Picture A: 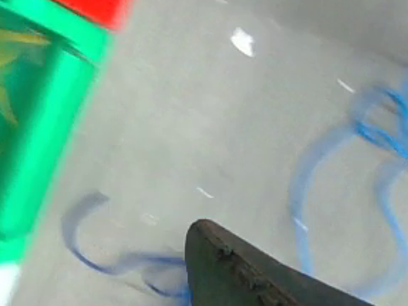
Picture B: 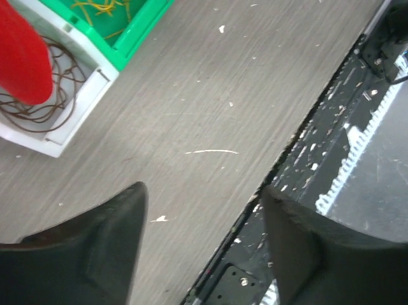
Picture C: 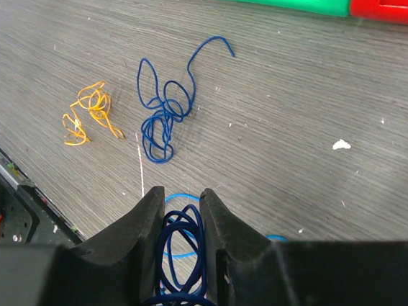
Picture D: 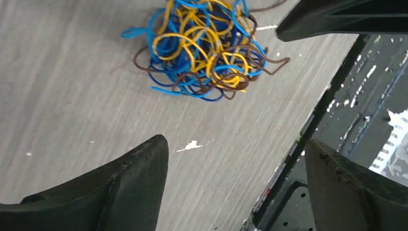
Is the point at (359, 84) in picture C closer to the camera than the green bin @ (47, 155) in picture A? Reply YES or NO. YES
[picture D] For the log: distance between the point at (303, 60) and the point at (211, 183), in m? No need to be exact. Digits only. 0.15
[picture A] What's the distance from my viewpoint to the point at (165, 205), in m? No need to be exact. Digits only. 0.34
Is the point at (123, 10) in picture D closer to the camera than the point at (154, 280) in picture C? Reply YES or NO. NO
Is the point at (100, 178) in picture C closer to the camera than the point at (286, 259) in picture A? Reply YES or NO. YES
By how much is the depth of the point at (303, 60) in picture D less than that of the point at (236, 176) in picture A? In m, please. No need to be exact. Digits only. 0.07
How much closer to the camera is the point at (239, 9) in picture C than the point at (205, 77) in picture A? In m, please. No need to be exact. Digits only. 0.08
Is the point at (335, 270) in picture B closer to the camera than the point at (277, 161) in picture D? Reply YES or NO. YES
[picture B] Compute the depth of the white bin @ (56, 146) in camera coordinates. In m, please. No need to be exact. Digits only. 0.30
